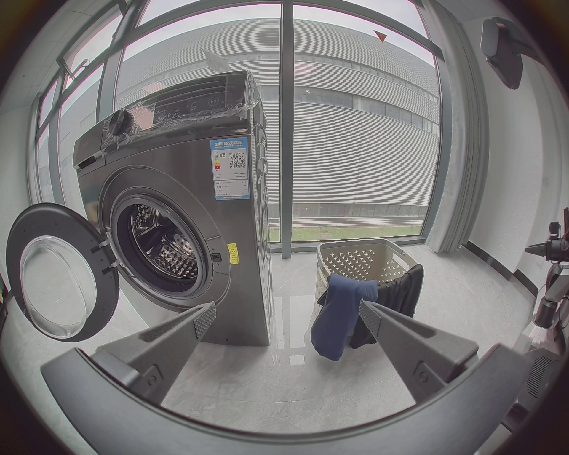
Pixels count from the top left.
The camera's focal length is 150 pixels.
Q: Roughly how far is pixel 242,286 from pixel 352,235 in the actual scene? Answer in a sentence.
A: A straight line from pixel 242,286 to pixel 352,235 would be 113.2 cm long.
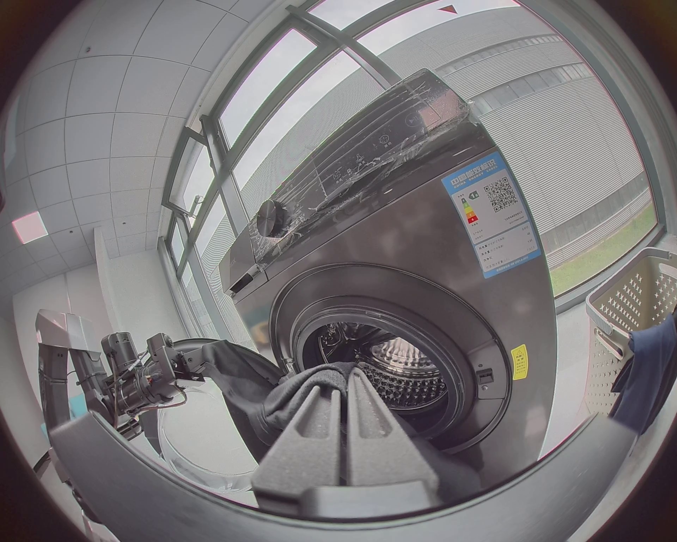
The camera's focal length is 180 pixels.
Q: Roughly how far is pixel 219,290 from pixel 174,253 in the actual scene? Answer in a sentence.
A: A straight line from pixel 219,290 to pixel 174,253 would be 209.8 cm long.
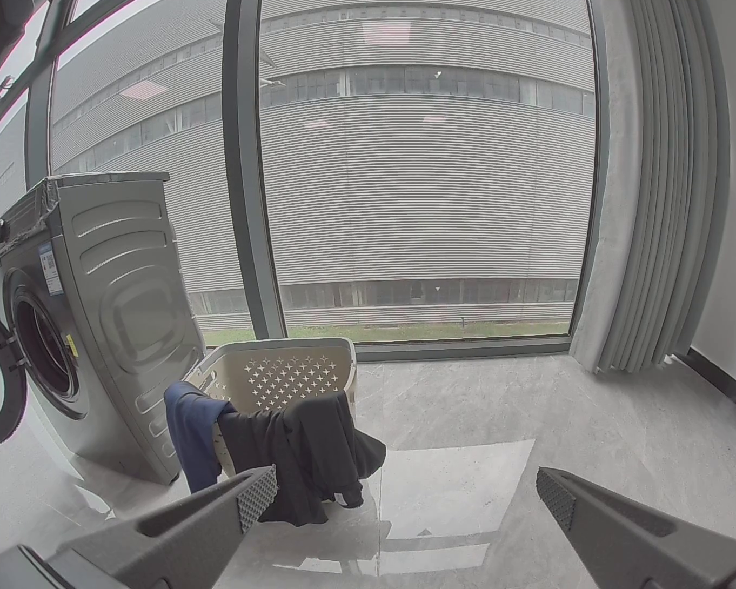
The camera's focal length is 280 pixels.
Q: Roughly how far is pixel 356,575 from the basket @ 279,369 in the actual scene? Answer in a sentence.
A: A straight line from pixel 356,575 to the basket @ 279,369 would be 53.4 cm long.
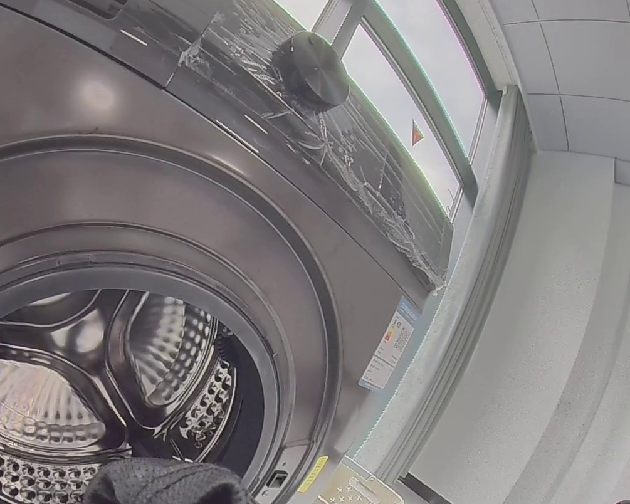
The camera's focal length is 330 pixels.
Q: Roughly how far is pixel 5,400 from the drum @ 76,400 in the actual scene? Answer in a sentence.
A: A straight line from pixel 5,400 to the drum @ 76,400 would be 11.6 cm long.
